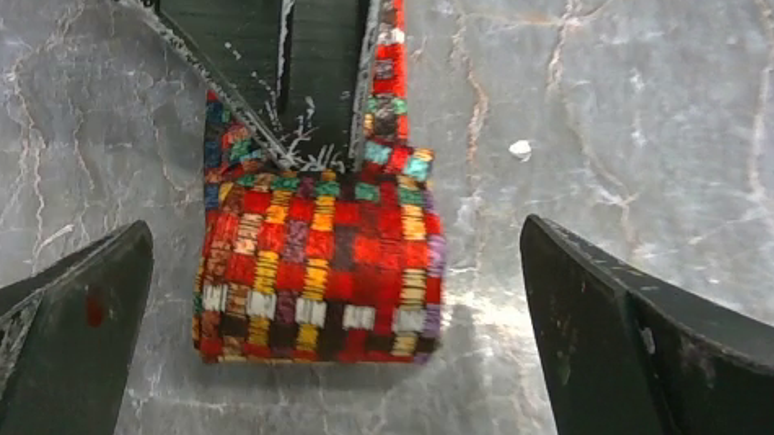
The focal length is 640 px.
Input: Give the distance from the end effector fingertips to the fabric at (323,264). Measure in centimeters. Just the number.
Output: 0.7
